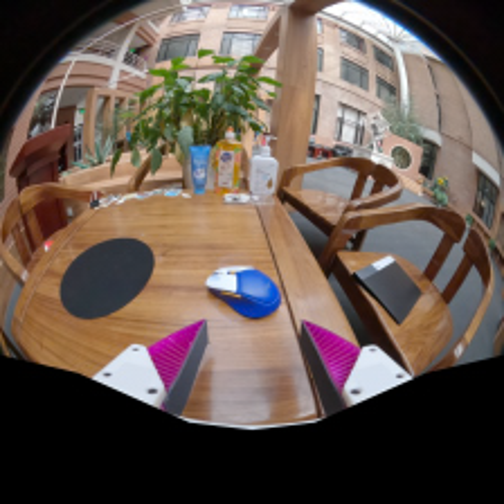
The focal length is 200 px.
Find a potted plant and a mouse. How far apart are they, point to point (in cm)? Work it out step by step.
Potted plant: at (176, 115), depth: about 76.3 cm
Mouse: at (250, 293), depth: about 24.2 cm
Difference in the image plane: about 83.2 cm
Depth difference = 76.3 - 24.2 = 52.1 cm
Distance = sqrt(difference in the image plane^2 + depth difference^2) = sqrt(83.2^2 + 52.1^2) = 98.2 cm
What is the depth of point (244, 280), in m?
0.254
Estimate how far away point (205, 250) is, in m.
0.360
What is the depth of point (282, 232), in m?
0.438
